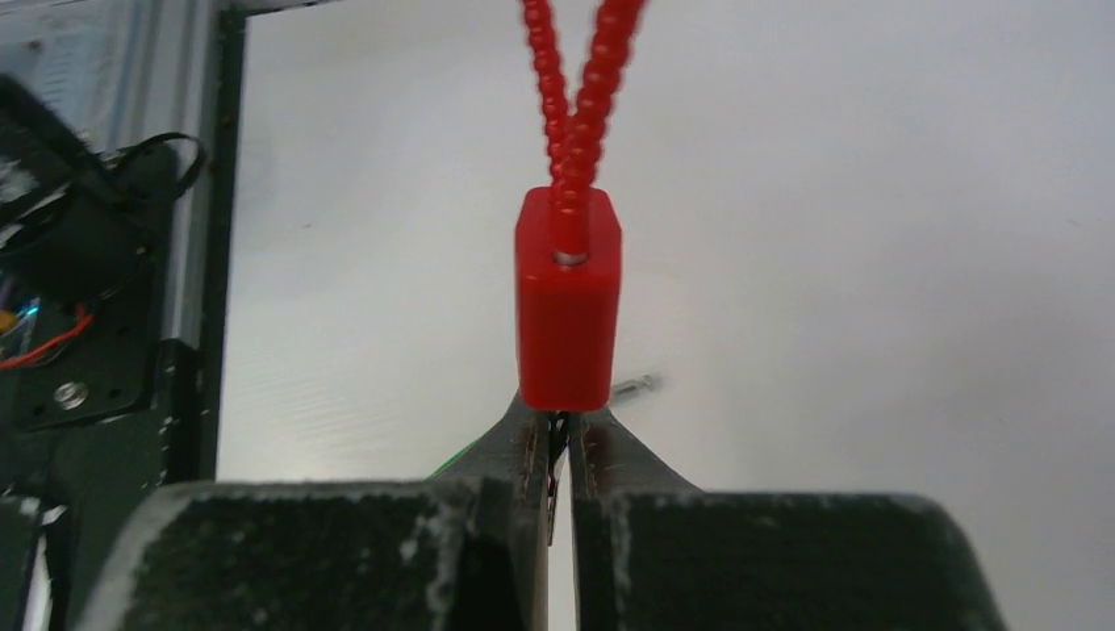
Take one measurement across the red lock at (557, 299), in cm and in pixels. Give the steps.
Actual size ≈ 1.4 cm
Opposite edges: (517, 299), (617, 299)
Size in the image = 617 - 517 = 100 px
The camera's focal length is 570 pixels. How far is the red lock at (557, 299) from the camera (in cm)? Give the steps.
Depth = focal length × actual size / size in the image = 570 × 1.4 / 100 = 8.0 cm
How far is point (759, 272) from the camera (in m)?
0.335
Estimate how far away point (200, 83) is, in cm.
42.9
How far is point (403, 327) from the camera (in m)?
0.330
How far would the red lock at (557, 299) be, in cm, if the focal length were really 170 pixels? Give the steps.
Depth = focal length × actual size / size in the image = 170 × 1.4 / 100 = 2.4 cm
